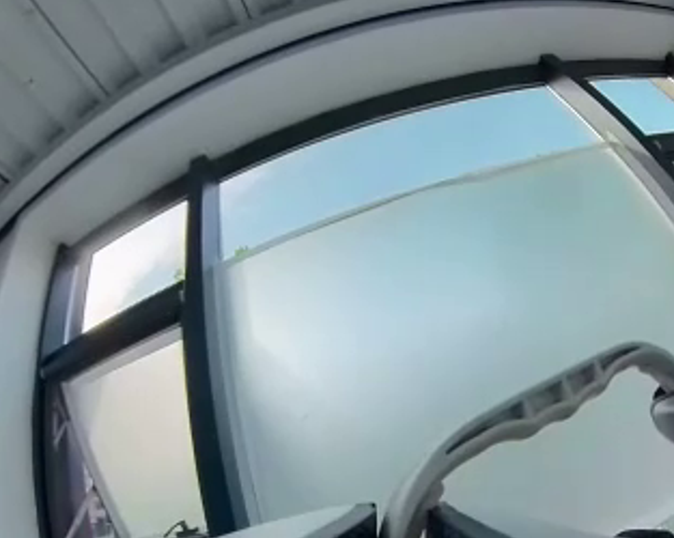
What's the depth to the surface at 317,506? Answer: roughly 69 cm
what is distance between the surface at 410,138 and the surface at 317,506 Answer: roughly 133 cm
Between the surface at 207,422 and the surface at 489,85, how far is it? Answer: roughly 168 cm
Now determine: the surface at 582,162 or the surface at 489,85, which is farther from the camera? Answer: the surface at 489,85
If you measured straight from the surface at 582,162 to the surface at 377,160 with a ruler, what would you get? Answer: roughly 78 cm
